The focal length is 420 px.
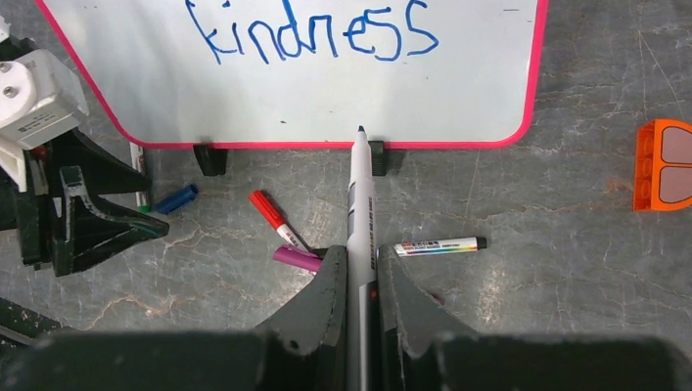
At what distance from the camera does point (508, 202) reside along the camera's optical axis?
0.329 m

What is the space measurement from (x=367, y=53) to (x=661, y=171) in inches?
8.49

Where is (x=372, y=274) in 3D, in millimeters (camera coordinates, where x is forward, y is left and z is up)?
(109, -7, -20)

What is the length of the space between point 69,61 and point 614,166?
524 millimetres

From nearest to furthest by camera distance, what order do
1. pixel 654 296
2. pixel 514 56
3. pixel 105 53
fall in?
pixel 514 56, pixel 654 296, pixel 105 53

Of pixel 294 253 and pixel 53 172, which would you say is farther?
pixel 294 253

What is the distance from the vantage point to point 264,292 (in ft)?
1.240

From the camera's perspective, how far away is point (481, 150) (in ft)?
1.109

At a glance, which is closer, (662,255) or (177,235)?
(662,255)

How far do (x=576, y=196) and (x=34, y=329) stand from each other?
52.8 centimetres

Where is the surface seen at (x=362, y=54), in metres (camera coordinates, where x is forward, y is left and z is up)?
(0.288, -0.012, 0.096)

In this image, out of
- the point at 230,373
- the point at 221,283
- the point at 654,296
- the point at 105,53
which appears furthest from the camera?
the point at 221,283

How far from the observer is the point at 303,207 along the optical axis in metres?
0.374

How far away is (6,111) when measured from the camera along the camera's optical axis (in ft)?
0.738

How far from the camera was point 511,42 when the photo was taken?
257 mm

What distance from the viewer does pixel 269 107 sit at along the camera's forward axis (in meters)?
0.337

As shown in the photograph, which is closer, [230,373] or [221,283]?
[230,373]

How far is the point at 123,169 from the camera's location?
0.349 metres

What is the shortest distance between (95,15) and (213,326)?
0.268m

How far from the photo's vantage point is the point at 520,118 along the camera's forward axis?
0.938ft

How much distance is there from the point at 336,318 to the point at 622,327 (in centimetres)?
31.4

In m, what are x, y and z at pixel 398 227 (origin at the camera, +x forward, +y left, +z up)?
(0.351, -0.045, -0.027)

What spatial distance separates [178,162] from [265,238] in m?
0.115
